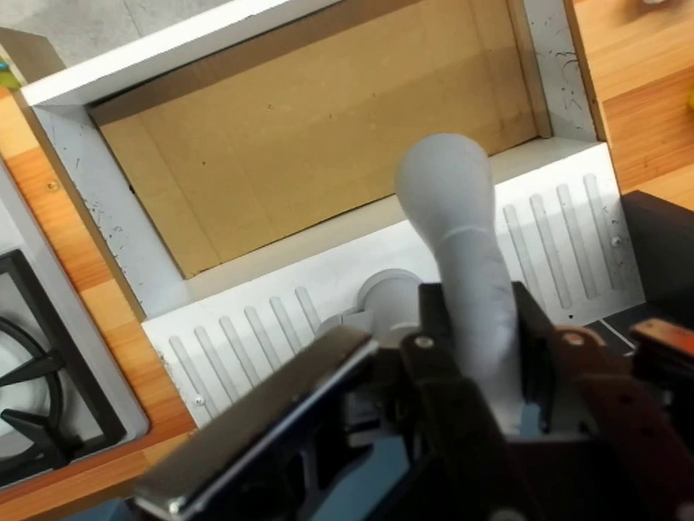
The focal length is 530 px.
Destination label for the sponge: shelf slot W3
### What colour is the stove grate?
The stove grate is black.

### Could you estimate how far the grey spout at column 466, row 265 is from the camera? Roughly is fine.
approximately 152 mm

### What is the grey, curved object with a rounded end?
A toy faucet

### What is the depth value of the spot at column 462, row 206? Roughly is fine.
approximately 169 mm

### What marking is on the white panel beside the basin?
Rows of parallel grooves

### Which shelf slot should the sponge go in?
Slot W3

